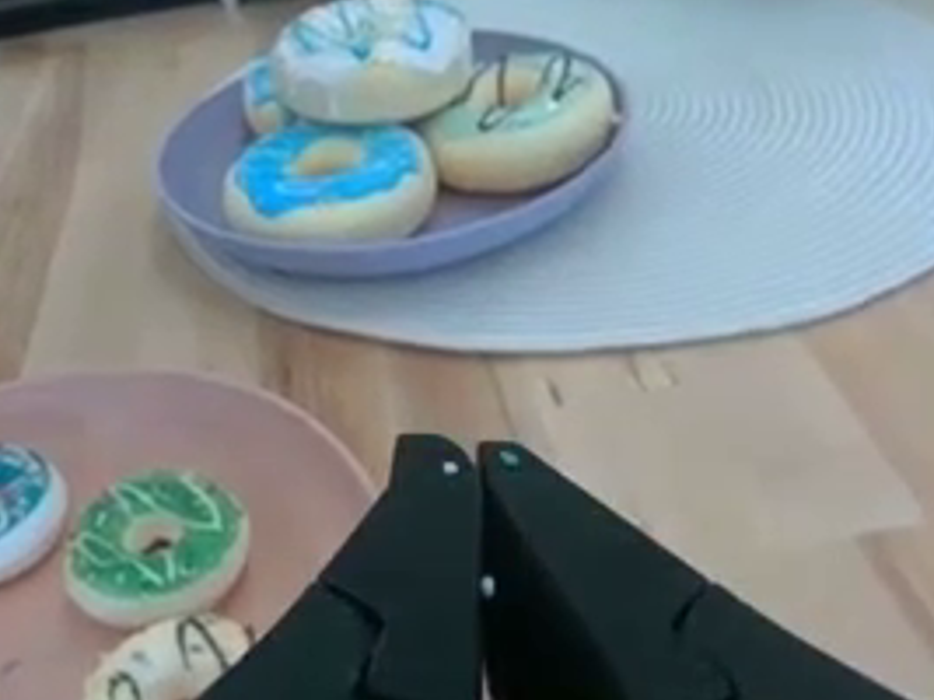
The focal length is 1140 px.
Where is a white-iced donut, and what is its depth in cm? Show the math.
Location: (372, 54)
Edges: (274, 61), (470, 61)
Size in pixels = 470 - 274 = 196 px
Real size ~ 7.7 cm
Distance from the camera = focal length * real size / size in pixels = 1140 * 7.7 / 196 = 44.8 cm
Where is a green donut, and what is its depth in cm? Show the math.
Location: (162, 540)
Edges: (68, 547), (246, 547)
Size in pixels = 246 - 68 = 178 px
Real size ~ 4.8 cm
Distance from the camera = focal length * real size / size in pixels = 1140 * 4.8 / 178 = 30.7 cm
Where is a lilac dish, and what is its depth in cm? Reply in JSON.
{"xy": [473, 225], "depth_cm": 40.3}
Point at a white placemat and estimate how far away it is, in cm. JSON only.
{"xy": [830, 124], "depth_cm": 47.3}
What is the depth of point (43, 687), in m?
0.281
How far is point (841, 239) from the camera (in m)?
0.401
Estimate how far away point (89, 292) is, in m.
0.452
